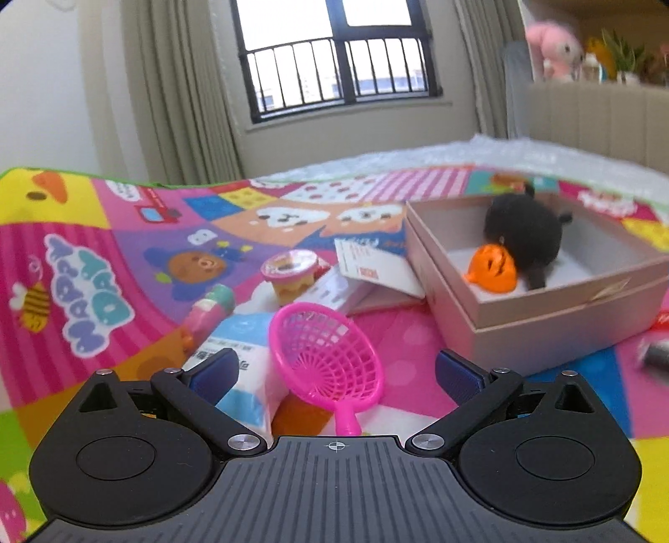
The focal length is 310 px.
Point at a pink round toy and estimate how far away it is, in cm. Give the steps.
Position in the image: (351, 383)
Edge pixels: (276, 313), (373, 405)
Span in pixels = sqrt((373 - 276)**2 + (405 - 313)**2) = 134 px
Real span ~ 7.8 cm
Distance from the camera = focal length * real span / span in pixels = 310 * 7.8 / 134 = 18.0 cm
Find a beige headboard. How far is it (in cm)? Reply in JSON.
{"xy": [572, 112], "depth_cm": 94.0}
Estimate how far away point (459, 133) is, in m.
2.006
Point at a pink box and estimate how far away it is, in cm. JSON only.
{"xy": [586, 310], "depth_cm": 14.2}
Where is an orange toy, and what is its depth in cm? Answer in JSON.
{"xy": [491, 266], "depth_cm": 25.7}
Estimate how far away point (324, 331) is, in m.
0.207
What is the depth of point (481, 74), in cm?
169.3
